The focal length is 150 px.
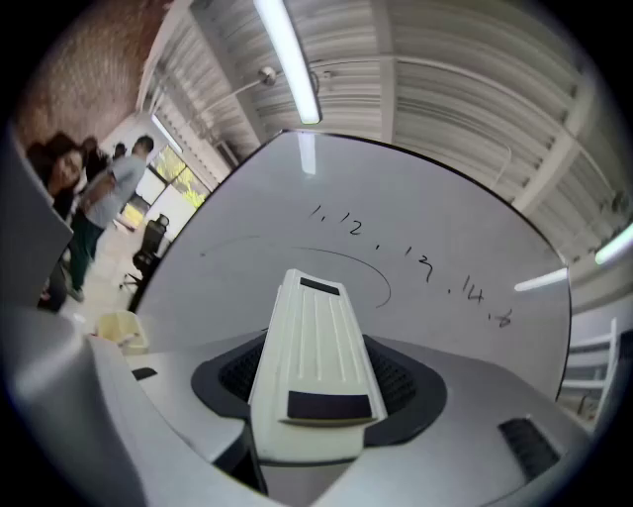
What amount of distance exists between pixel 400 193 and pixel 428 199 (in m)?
0.062

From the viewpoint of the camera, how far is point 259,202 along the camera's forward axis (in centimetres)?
28.7

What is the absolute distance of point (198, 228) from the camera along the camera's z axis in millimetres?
282

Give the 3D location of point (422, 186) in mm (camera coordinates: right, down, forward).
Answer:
(222, -144, 263)

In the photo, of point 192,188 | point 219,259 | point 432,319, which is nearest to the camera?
point 432,319

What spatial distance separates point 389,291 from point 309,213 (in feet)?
0.599

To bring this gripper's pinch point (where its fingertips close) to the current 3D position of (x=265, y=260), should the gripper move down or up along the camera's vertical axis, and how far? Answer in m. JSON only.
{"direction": "up", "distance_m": 0.043}

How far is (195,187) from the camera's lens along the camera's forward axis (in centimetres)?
315.2

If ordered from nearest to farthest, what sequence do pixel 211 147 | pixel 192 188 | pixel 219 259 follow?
pixel 219 259
pixel 211 147
pixel 192 188

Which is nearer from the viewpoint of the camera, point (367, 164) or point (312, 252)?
point (312, 252)

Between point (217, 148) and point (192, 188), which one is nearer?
point (217, 148)

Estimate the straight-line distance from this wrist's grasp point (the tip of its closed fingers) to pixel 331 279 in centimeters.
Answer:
10.6

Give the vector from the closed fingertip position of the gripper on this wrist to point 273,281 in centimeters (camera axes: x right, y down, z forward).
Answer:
(-6.0, -1.3, 10.8)

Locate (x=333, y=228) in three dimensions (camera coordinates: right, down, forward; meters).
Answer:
(0.025, -0.043, 0.242)

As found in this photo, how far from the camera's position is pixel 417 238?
0.721 ft

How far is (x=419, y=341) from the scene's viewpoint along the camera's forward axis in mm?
160

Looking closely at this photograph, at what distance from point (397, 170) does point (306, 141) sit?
0.266 metres

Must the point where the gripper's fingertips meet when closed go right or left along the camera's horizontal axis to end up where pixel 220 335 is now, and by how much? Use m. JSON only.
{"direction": "left", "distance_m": 0.143}

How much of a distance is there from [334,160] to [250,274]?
0.306 m

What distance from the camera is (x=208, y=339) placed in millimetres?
185

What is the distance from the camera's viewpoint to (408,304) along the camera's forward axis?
18.2 cm

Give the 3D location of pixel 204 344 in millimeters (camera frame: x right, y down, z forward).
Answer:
(-181, 142, 181)

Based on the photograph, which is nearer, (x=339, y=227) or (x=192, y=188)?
(x=339, y=227)

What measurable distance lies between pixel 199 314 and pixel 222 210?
0.220m

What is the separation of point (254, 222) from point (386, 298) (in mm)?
257

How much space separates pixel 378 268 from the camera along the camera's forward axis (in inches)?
8.15

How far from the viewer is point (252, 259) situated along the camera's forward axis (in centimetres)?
23.4
